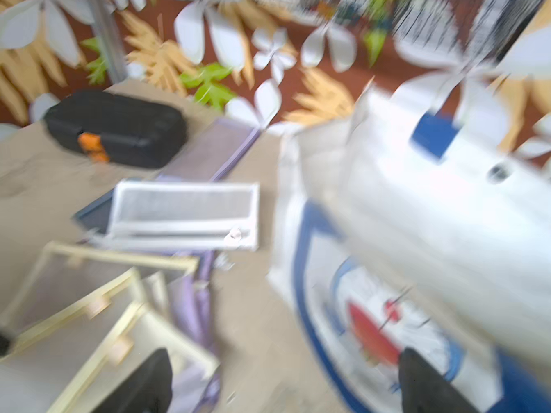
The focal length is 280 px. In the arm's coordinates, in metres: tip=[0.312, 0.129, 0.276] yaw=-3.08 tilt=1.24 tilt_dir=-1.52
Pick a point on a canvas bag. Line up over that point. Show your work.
Canvas bag: at (445, 225)
Spot straight below the gripper: below the picture
Offset right in the picture ≈ 0.174 m
Offset up in the picture ≈ 0.163 m
Picture right, in the arm's axes = (cos(yaw), sin(yaw)) = (cos(-3.08), sin(-3.08)) = (-0.998, -0.062)
Picture up, in the arm's axes = (-sin(yaw), cos(yaw)) = (0.062, -0.998)
Move = offset right * picture right + offset up * picture up = 0.174 * (-0.998, -0.062) + 0.163 * (0.062, -0.998) = (-0.164, -0.173) m
Goal = tip + move = (0.312, 0.129) + (-0.164, -0.173) = (0.148, -0.044) m
Distance to move = sqrt((-0.164)^2 + (-0.173)^2) = 0.238 m
Already lined up (within 0.02 m)? 0.238 >= 0.02, so no
